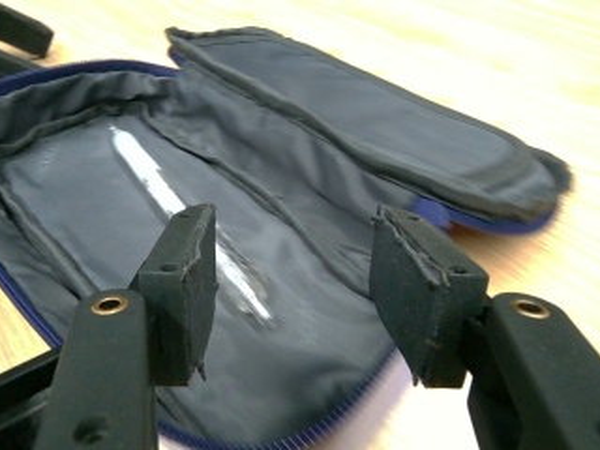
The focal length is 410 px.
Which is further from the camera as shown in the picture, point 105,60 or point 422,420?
point 105,60

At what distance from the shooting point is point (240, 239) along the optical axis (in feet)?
0.583

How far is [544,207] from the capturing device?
163mm

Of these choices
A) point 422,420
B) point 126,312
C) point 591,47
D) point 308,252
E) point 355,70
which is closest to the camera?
point 126,312

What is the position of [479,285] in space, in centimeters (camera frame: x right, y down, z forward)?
(3.1, 1.1, 7.3)

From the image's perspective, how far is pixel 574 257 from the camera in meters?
0.190

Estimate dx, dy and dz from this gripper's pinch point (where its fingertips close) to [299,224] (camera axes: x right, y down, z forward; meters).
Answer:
(0.001, -0.007, 0.069)

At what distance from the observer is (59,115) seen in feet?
0.710

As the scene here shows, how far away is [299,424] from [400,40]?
10.71 inches

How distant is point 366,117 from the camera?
20.0cm

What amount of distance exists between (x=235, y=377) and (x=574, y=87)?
0.892 feet

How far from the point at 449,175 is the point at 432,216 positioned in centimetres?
1.8

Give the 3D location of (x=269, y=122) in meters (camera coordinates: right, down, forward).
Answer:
(-0.015, -0.048, 0.192)

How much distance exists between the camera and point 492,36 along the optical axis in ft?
1.014

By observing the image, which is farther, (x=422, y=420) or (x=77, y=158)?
(x=77, y=158)

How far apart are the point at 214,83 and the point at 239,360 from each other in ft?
0.464

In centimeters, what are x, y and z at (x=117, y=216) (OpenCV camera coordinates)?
(-8.5, -0.4, 18.3)

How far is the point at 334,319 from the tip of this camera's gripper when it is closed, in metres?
0.059

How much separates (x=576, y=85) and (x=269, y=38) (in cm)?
19.8

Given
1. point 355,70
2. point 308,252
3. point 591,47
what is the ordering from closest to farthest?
point 308,252, point 355,70, point 591,47

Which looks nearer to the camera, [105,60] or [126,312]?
[126,312]

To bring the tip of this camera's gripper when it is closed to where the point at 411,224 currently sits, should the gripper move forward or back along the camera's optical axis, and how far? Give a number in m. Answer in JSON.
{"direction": "back", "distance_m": 0.019}

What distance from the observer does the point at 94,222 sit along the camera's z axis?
0.588ft

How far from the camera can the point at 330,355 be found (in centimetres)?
15.2

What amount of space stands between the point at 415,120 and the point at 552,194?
0.068 meters

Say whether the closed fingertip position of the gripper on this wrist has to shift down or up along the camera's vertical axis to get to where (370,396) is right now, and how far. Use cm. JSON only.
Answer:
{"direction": "down", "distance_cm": 5.5}

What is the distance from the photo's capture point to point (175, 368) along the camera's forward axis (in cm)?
7.2
